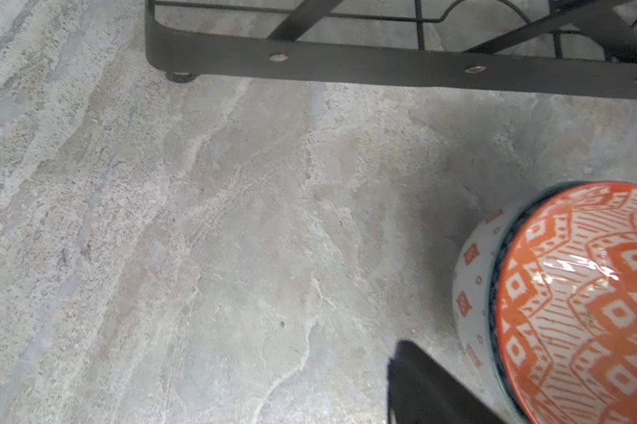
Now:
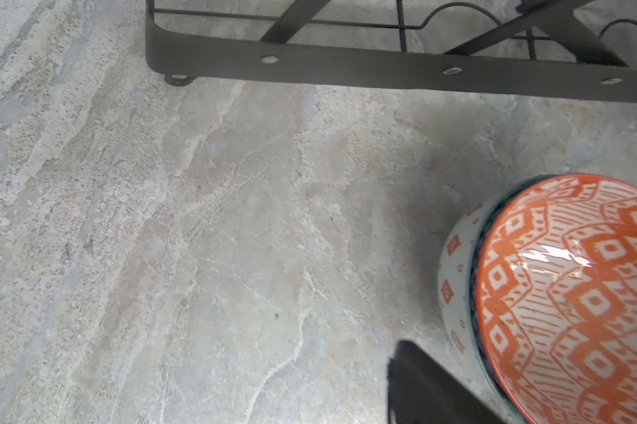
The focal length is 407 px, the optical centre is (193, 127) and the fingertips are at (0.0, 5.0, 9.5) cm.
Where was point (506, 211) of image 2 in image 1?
[529, 220]
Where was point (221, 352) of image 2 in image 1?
[224, 362]
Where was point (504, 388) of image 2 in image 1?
[522, 407]
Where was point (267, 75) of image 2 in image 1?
[276, 74]
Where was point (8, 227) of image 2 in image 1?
[2, 232]
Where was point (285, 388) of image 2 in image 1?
[290, 399]
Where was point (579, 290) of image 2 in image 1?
[602, 300]
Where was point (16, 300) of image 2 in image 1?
[10, 308]
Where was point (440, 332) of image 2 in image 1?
[453, 342]
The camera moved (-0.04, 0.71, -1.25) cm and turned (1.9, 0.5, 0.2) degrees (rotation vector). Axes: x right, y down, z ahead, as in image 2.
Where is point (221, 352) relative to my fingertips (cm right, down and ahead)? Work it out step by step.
Match in image 1: (224, 362)
Lens distortion: small
With the camera's turn undone = (224, 362) rotated by (-1.9, -0.5, -0.2) degrees = (222, 380)
Disparity in y = 380 - 352 = 28 px
Pixels from centre = 380 - 127 = 253 px
Depth = (focal length * move down - pixels from centre * move ahead) / disparity = (407 * 0.71 - 253 * (-1.25)) / 28 = (288.97 - (-316.25)) / 28 = 605.22 / 28 = 21.6 cm
Right of the camera: about 1.5 cm
Down from the camera: about 11.2 cm
Offset = (right, down, depth) - fingertips = (1.5, 11.2, 21.6) - (0.0, 5.0, 9.5) = (1.5, 6.2, 12.1) cm
Would the fingertips close on that exact spot? no
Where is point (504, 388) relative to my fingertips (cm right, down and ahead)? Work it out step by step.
Match in image 1: (522, 407)
Lens distortion: small
With the camera's turn undone = (522, 407) rotated by (-1.9, -0.5, -0.2) degrees = (525, 424)
Disparity in y = 424 - 388 = 36 px
Pixels from centre = 424 - 127 = 297 px
Depth = (focal length * move down - pixels from centre * move ahead) / disparity = (407 * 0.71 - 297 * (-1.25)) / 36 = (288.97 - (-371.25)) / 36 = 660.22 / 36 = 18.3 cm
Right of the camera: about 14.0 cm
Down from the camera: about 11.0 cm
Offset = (right, down, depth) - fingertips = (14.0, 11.0, 18.3) - (0.0, 5.0, 9.5) = (14.0, 6.0, 8.8) cm
Would the fingertips close on that exact spot? no
